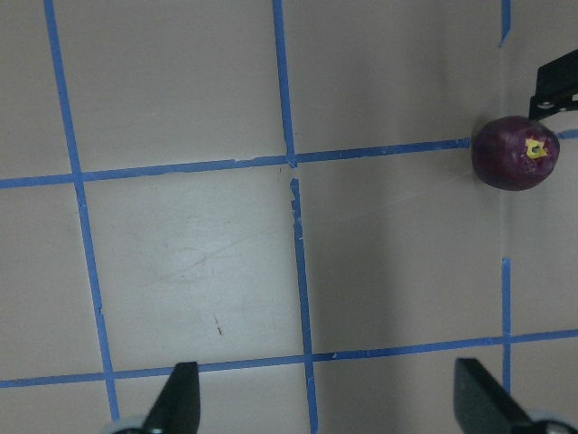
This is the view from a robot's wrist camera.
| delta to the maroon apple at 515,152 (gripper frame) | Right by 198 mm, up by 93 mm, forward by 251 mm |
